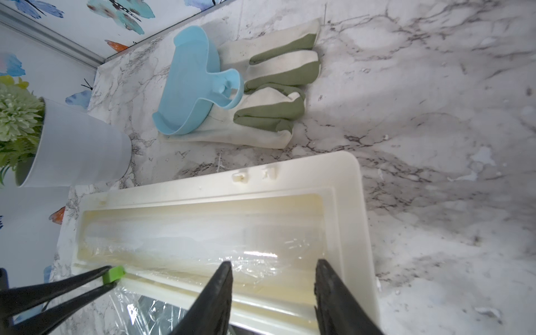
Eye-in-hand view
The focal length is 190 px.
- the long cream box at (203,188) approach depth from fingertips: 4.7 centimeters
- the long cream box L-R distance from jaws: left 4.7 centimeters
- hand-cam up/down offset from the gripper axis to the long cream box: up 1.7 centimeters
